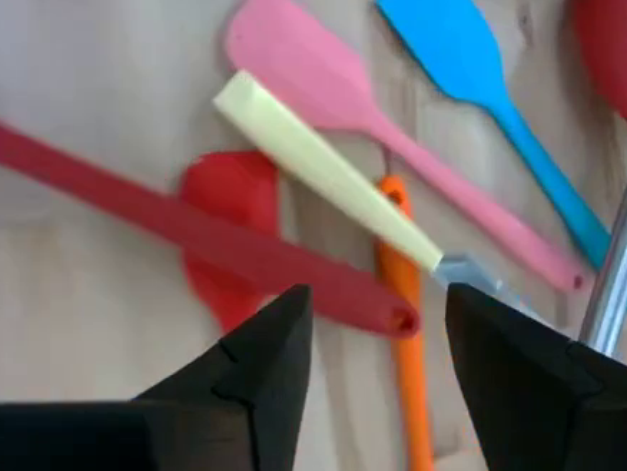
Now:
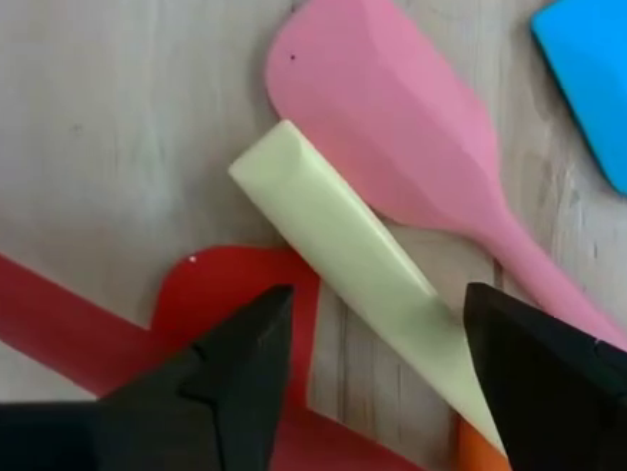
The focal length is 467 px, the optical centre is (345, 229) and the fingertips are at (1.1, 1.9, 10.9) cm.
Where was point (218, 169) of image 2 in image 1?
[204, 103]
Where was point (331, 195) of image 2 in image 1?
[280, 116]
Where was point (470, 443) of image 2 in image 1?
[391, 259]
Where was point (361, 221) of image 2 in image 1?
[302, 131]
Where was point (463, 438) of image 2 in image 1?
[385, 256]
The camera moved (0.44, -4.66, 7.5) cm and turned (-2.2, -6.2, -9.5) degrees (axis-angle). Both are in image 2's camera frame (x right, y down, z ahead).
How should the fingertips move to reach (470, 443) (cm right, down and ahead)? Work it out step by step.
Same point in image 1: (391, 259)
Lens distortion: small
Without the rotation = (391, 259) rotated by (2.2, 6.2, 9.5) degrees = (438, 253)
Shift in y = 253 − 443 = -190 px
Pixels from centre = 253 − 229 = 24 px
Depth = (focal length × move down − pixels from centre × move ahead) ÷ shift = (467 × (-4.66) − 24 × 7.5) ÷ (-190) = (-2176.22 − 180) ÷ (-190) = -2356.22 ÷ (-190) = 12.4 cm
Right of the camera = (x − centre x) × depth ÷ focal length = (470 − 345) × 12.4 ÷ 467 = 3.3 cm
Down from the camera = (y − centre y) × depth ÷ focal length = (443 − 229) × 12.4 ÷ 467 = 5.7 cm
From the fingertips = (right, down, depth) − fingertips = (3.3, 5.7, 12.4) − (1.1, 1.9, 10.9) = (2.2, 3.8, 1.5) cm
Between the fingers? no
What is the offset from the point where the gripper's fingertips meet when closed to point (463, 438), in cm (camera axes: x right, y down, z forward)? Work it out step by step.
Same point in image 1: (385, 256)
Lens distortion: small
Without the rotation = (385, 256) rotated by (2.2, 6.2, 9.5) degrees = (433, 249)
Shift in y = 249 − 438 = -189 px
Pixels from centre = 249 − 229 = 20 px
Depth = (focal length × move down − pixels from centre × move ahead) ÷ shift = (467 × (-4.66) − 20 × 7.5) ÷ (-189) = (-2176.22 − 150) ÷ (-189) = -2326.22 ÷ (-189) = 12.3 cm
Right of the camera = (x − centre x) × depth ÷ focal length = (463 − 345) × 12.3 ÷ 467 = 3.1 cm
Down from the camera = (y − centre y) × depth ÷ focal length = (438 − 229) × 12.3 ÷ 467 = 5.5 cm
From the fingertips = (right, down, depth) − fingertips = (3.1, 5.5, 12.3) − (1.1, 1.9, 10.9) = (2.0, 3.6, 1.4) cm
Between the fingers? no
